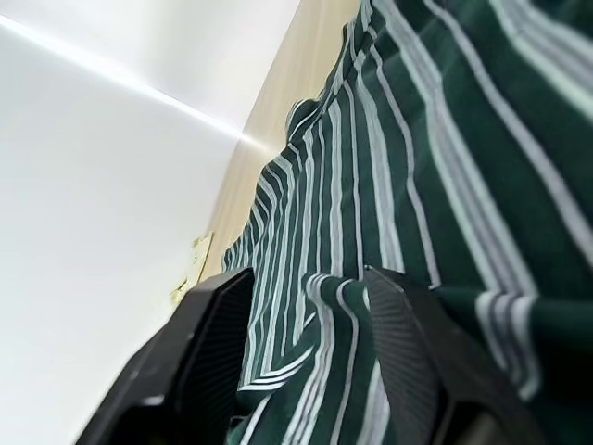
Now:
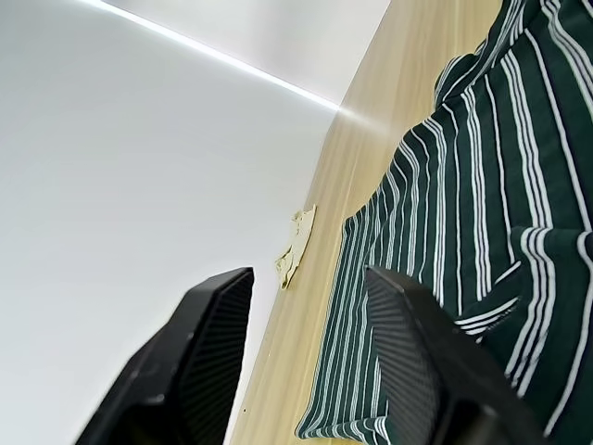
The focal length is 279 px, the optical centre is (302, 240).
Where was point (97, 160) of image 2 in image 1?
out of view
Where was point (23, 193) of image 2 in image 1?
out of view
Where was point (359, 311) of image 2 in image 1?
hidden
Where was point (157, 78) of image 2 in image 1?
[25, 88]
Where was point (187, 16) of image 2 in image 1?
[67, 25]
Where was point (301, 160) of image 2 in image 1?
[202, 184]
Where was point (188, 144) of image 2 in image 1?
[60, 163]
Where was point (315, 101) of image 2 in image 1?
[218, 125]
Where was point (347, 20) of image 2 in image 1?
[243, 53]
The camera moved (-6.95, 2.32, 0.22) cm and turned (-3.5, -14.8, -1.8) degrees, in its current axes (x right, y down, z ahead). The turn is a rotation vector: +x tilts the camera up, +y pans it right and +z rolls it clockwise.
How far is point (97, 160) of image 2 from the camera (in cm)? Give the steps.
Same point in image 1: out of view, so can't triangulate
Estimated depth ~ 70.3 cm
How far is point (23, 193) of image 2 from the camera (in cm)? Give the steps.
Same point in image 1: out of view, so can't triangulate
Estimated depth ~ 62.8 cm
